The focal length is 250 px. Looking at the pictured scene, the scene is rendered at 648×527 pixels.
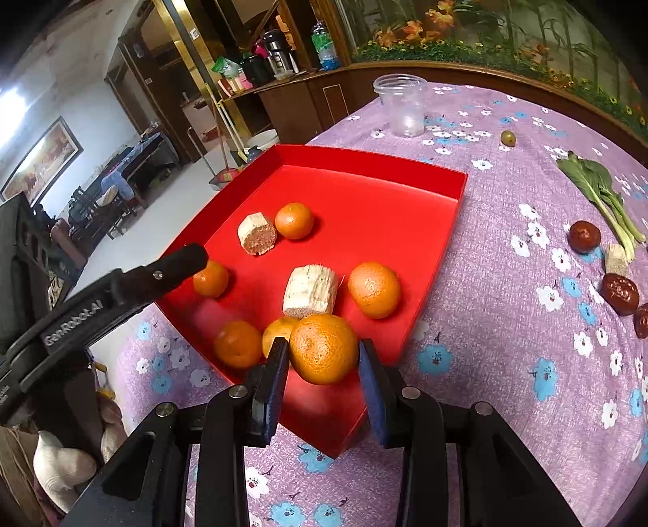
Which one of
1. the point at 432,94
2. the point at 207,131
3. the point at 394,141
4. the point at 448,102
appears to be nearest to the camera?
the point at 394,141

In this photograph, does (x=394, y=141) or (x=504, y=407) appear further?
(x=394, y=141)

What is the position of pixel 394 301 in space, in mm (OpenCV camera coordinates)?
(44, 13, 144)

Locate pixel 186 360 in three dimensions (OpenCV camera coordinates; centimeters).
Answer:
(-11.9, 7.1, 19.0)

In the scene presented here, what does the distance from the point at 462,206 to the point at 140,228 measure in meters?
3.193

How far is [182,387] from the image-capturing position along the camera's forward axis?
0.568ft

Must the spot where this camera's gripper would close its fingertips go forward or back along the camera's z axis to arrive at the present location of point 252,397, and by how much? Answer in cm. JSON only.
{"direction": "back", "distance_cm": 5.3}

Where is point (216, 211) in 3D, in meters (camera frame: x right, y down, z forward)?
(-0.116, -0.077, 0.255)

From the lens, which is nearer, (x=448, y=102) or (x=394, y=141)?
(x=394, y=141)

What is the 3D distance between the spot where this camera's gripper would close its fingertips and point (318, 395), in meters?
0.040

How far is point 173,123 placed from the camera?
249.8cm

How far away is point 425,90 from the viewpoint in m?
0.248

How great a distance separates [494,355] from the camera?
0.412ft

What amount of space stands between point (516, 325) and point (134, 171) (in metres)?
3.758

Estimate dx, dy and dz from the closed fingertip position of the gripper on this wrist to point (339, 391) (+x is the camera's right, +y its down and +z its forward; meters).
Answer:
(0.011, 0.033, 0.014)

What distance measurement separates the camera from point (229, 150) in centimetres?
210.0

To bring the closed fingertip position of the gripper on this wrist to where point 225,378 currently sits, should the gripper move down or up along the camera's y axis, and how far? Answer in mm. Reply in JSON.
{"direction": "down", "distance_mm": 21}

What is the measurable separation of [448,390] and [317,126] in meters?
1.549

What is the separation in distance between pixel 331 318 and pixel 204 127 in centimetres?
468.1

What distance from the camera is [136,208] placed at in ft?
8.861

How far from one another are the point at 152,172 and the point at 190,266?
406.9 cm

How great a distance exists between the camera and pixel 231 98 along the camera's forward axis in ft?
4.605

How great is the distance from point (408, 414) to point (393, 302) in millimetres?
82

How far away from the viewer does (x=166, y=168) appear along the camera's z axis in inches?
120.63

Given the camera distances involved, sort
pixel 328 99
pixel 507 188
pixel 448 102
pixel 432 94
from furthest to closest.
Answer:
pixel 328 99
pixel 432 94
pixel 448 102
pixel 507 188

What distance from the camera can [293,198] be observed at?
259mm

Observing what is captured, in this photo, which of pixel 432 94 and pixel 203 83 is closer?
pixel 432 94
